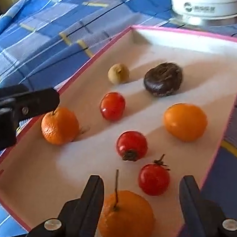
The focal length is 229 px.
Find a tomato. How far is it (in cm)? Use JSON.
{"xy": [154, 179], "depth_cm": 17.0}
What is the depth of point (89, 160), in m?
0.22
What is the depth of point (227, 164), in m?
0.19
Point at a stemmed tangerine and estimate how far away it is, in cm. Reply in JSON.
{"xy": [126, 217], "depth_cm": 14.1}
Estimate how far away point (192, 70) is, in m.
0.28
